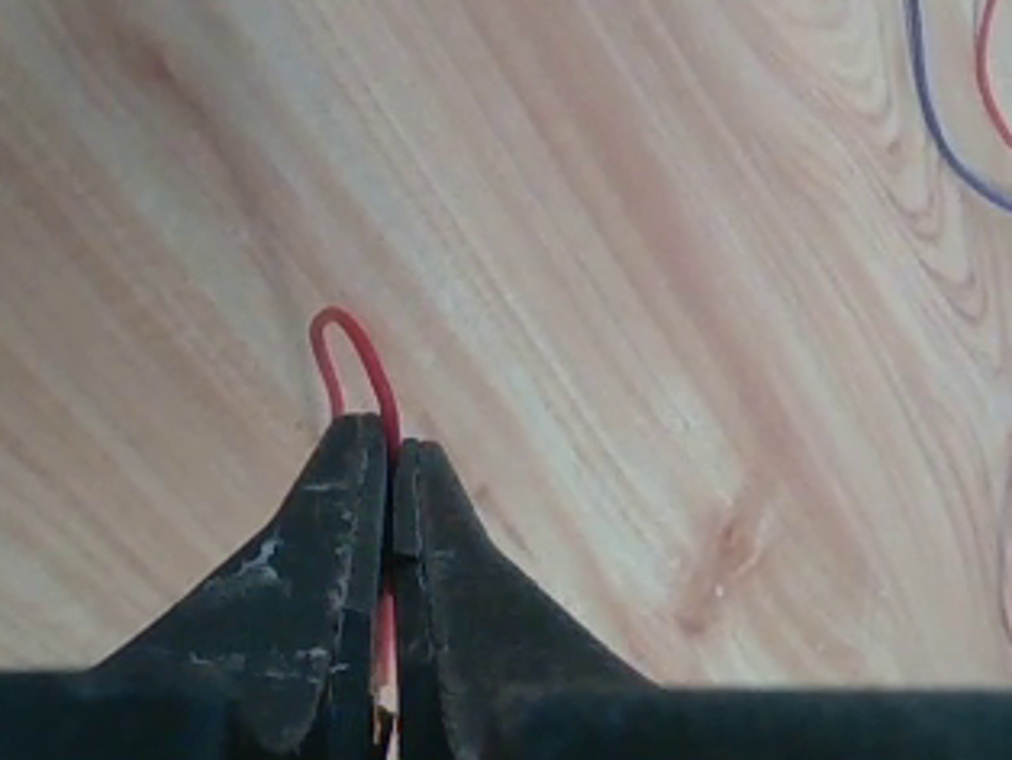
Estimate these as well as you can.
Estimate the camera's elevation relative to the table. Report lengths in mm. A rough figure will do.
About 166 millimetres.
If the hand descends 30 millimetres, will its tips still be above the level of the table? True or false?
True.
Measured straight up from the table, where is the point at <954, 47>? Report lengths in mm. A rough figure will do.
About 0 millimetres.
